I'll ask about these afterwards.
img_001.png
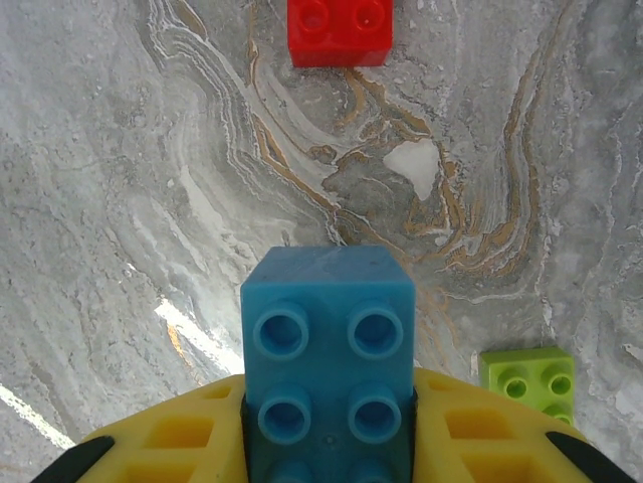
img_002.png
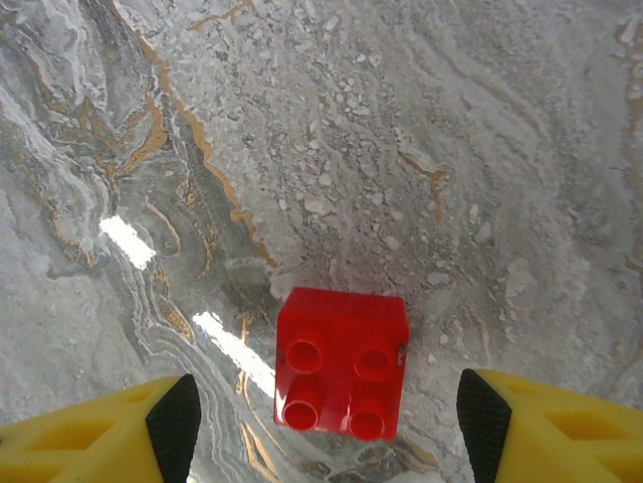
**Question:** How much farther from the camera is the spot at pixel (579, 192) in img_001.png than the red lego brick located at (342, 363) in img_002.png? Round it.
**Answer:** 5 centimeters.

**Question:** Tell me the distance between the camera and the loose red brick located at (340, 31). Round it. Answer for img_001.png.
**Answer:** 12 centimeters.

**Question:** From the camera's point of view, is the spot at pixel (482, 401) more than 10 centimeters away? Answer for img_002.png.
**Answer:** No.

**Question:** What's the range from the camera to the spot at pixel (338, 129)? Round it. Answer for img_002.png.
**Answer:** 10 centimeters.

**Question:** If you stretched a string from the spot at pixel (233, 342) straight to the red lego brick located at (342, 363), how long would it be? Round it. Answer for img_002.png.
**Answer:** 4 centimeters.

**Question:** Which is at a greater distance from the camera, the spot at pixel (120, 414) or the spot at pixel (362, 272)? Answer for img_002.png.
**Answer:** The spot at pixel (362, 272).

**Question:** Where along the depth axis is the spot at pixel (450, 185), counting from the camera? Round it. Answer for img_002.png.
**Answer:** 10 centimeters.

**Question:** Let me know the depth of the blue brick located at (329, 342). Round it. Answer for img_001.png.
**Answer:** 7 centimeters.

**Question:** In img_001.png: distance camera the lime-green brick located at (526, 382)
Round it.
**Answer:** 14 centimeters.

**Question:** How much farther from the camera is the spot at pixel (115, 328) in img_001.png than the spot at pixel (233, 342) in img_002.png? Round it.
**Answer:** 3 centimeters.

